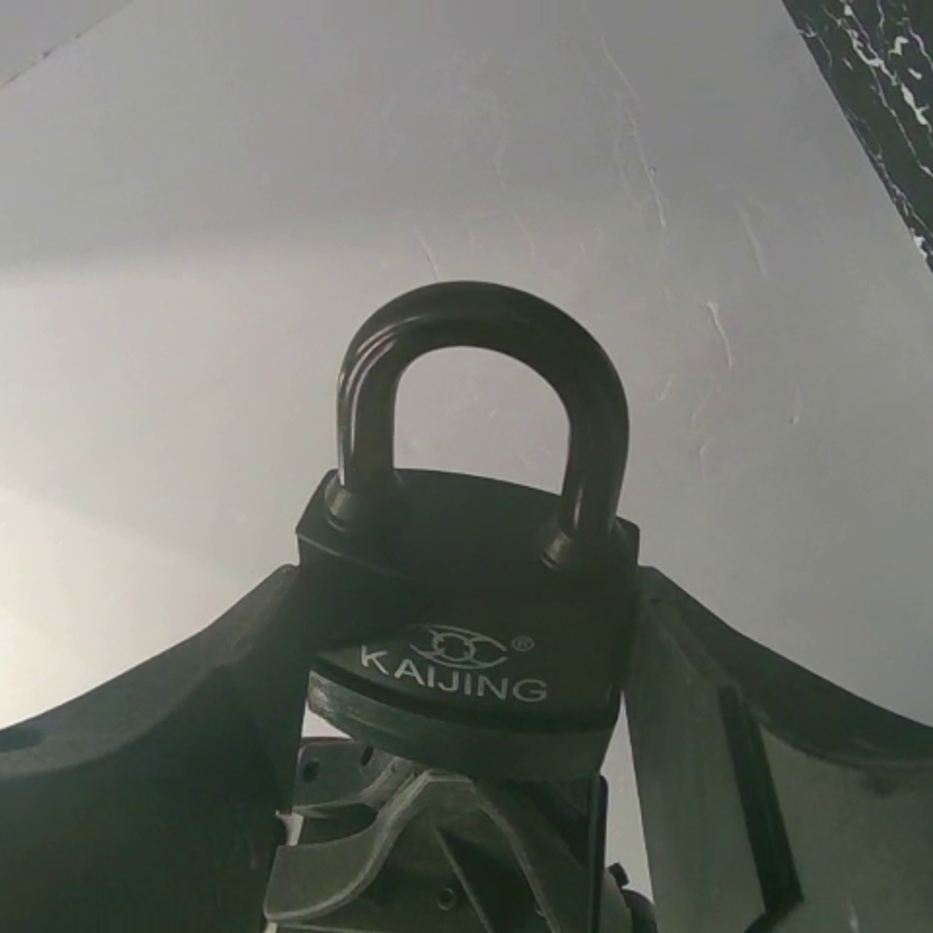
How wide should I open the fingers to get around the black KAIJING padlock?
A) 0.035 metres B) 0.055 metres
B)

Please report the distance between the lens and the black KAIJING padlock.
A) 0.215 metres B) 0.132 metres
B)

